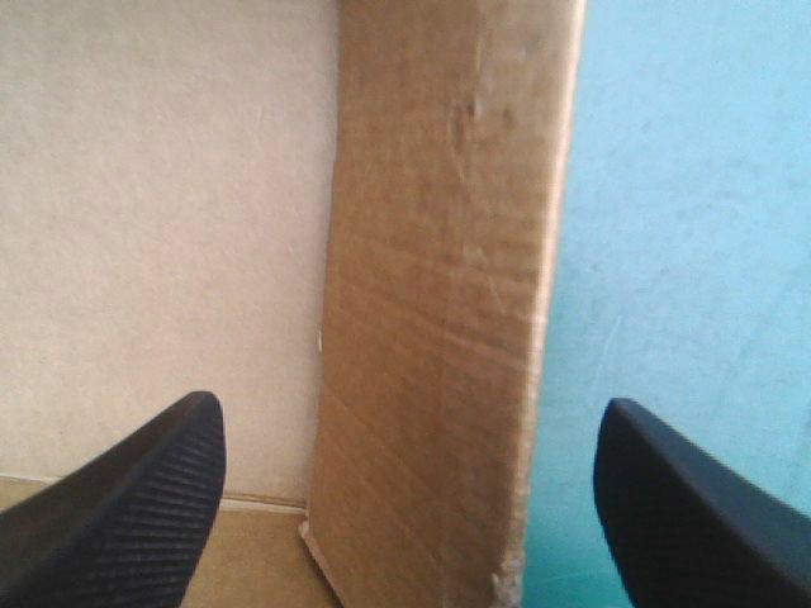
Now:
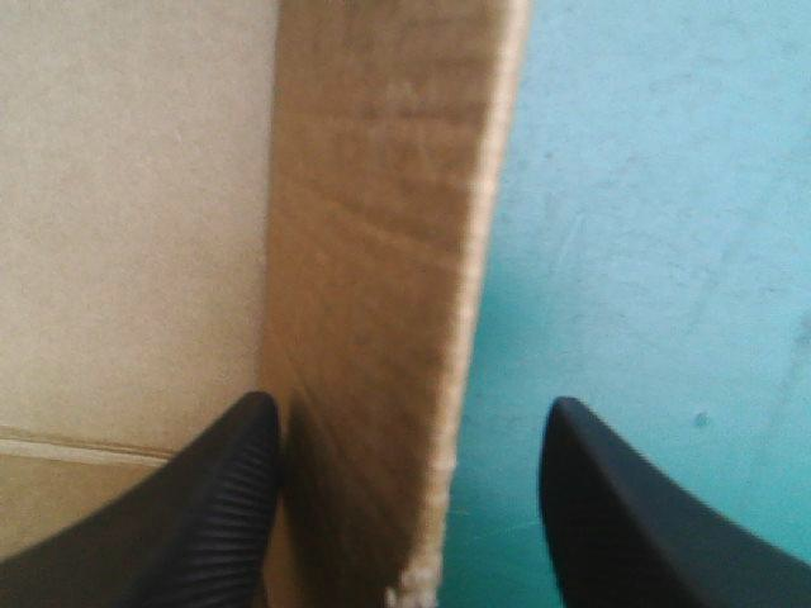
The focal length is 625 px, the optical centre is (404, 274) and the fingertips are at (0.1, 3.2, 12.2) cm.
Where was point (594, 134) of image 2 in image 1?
[632, 251]
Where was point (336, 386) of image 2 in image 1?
[426, 445]
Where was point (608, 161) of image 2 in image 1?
[644, 272]
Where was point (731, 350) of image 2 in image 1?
[750, 431]
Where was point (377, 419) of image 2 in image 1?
[468, 466]
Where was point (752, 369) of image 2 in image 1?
[767, 448]
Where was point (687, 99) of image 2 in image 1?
[709, 224]
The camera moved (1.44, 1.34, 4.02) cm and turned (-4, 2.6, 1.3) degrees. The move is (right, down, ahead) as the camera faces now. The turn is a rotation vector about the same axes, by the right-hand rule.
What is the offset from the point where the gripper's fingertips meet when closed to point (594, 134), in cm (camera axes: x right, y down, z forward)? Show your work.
Same point in image 1: (632, 251)
Lens distortion: small
With the camera's turn undone = (632, 251) rotated by (4, -2.6, -1.3) degrees = (600, 203)
Disparity in y = 203 - 134 = 69 px
Pixels from centre = 203 - 274 = -71 px
Depth = (focal length * move down - pixels from centre * move ahead) / disparity = (625 * 1.34 - (-71) * 4.02) / 69 = (837.5 - (-285.42)) / 69 = 1122.92 / 69 = 16.3 cm
Right of the camera = (x - centre x) * depth / focal length = (594 - 404) * 16.3 / 625 = 5.0 cm
Down from the camera = (y - centre y) * depth / focal length = (134 - 274) * 16.3 / 625 = -3.7 cm
Offset = (right, down, depth) - fingertips = (5.0, -3.7, 16.3) - (0.1, 3.2, 12.2) = (4.9, -6.9, 4.1) cm
Between the fingers? no
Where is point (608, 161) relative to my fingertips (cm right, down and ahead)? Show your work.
Same point in image 1: (644, 272)
Lens distortion: small
With the camera's turn undone = (644, 272) rotated by (4, -2.6, -1.3) degrees = (612, 224)
Disparity in y = 224 - 161 = 63 px
Pixels from centre = 224 - 274 = -50 px
Depth = (focal length * move down - pixels from centre * move ahead) / disparity = (625 * 1.34 - (-50) * 4.02) / 63 = (837.5 - (-201)) / 63 = 1038.5 / 63 = 16.5 cm
Right of the camera = (x - centre x) * depth / focal length = (608 - 404) * 16.5 / 625 = 5.4 cm
Down from the camera = (y - centre y) * depth / focal length = (161 - 274) * 16.5 / 625 = -3.0 cm
Offset = (right, down, depth) - fingertips = (5.4, -3.0, 16.5) - (0.1, 3.2, 12.2) = (5.3, -6.2, 4.3) cm
Between the fingers? no
